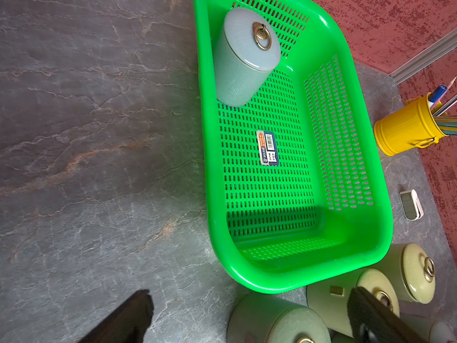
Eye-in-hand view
how far the green basket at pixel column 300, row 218 from gripper fingers
I need it in inches. Round it.
10in.
